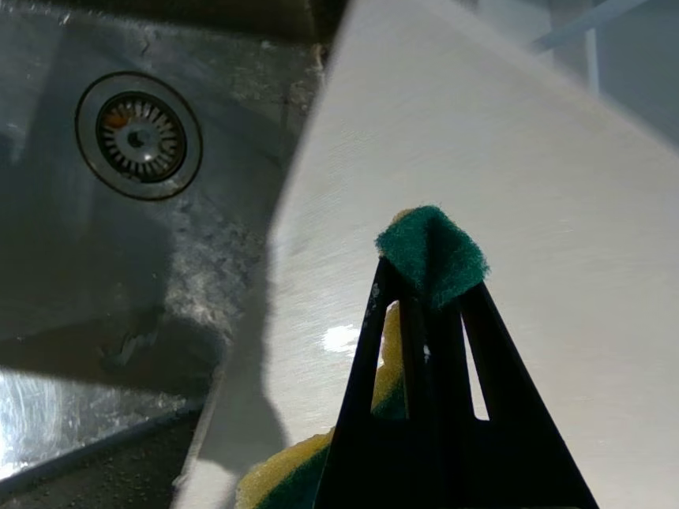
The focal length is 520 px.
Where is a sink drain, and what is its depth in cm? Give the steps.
Location: (138, 132)
Edge pixels: (76, 136), (200, 136)
Span in pixels = 200 - 76 = 124 px
Real span: about 11.5 cm
Depth = focal length * real span / span in pixels = 520 * 11.5 / 124 = 48.2 cm
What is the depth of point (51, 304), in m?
0.429
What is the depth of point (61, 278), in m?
0.436
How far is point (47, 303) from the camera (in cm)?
42.7
